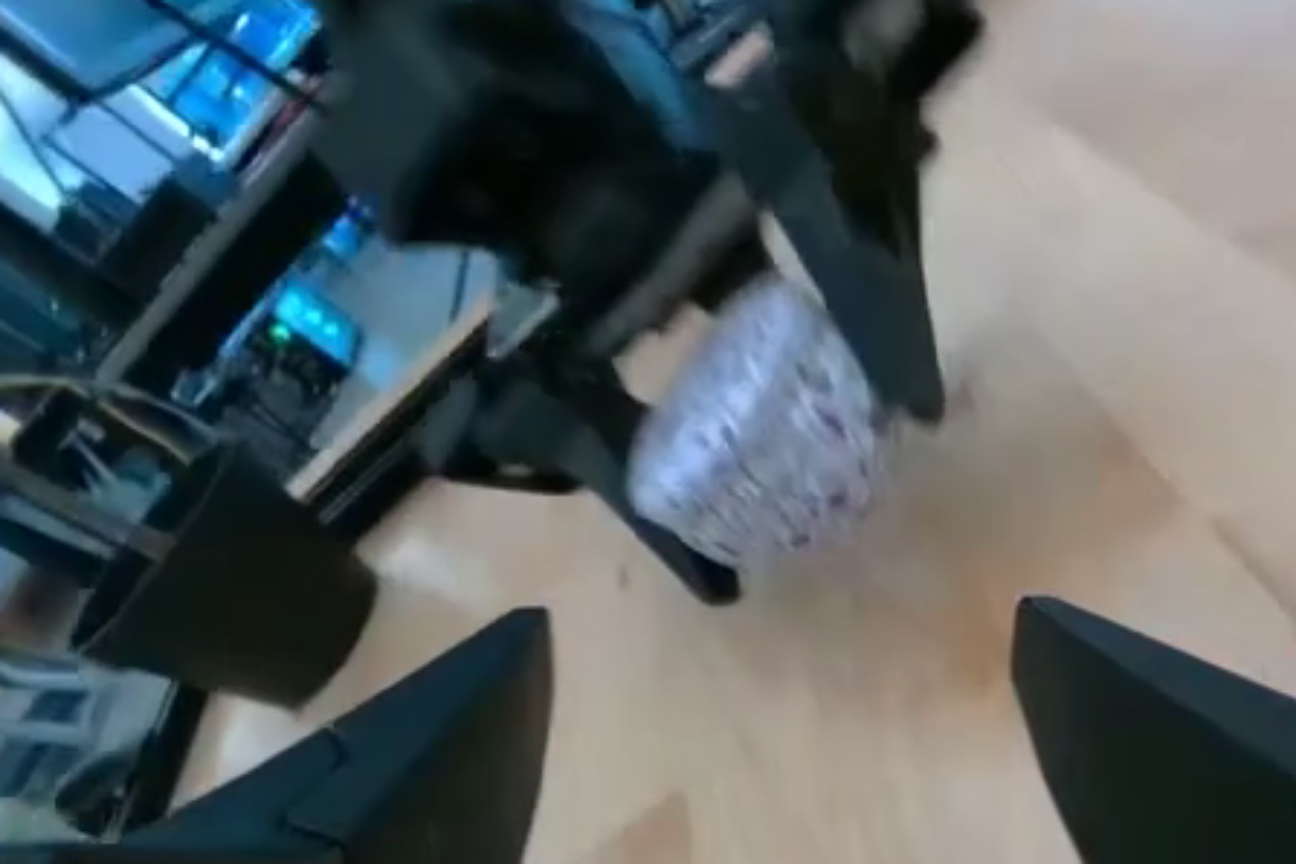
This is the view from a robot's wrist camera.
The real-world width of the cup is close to 5.5 cm.
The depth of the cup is 20.7 cm.
